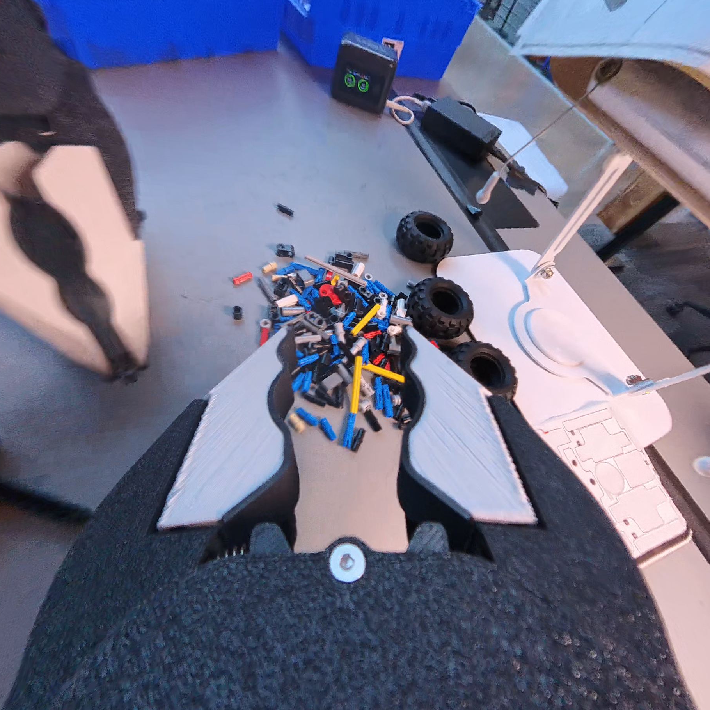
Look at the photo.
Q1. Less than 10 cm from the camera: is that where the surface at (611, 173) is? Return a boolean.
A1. false

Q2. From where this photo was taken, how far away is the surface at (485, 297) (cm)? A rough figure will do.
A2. 31 cm

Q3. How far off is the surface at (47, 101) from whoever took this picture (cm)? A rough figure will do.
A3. 13 cm

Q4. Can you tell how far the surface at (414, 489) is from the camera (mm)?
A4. 71 mm

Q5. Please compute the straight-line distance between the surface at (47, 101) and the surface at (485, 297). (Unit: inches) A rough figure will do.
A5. 12 in

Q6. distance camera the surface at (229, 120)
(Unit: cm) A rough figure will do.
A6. 34 cm

